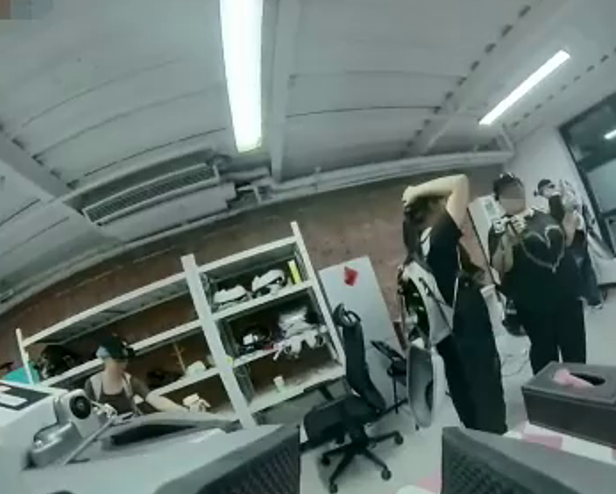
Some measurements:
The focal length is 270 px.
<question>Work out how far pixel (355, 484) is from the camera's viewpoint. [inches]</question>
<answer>Around 55.4 inches.</answer>
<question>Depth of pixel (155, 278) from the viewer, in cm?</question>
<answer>That's 303.3 centimeters.</answer>
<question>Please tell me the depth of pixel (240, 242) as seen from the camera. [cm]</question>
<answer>Roughly 321.4 centimeters from the viewpoint.</answer>
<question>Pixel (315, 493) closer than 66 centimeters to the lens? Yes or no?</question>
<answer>no</answer>
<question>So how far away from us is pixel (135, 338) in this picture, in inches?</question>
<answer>110.9 inches.</answer>
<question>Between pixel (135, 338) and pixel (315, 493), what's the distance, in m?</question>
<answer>Roughly 2.504 meters in a straight line.</answer>
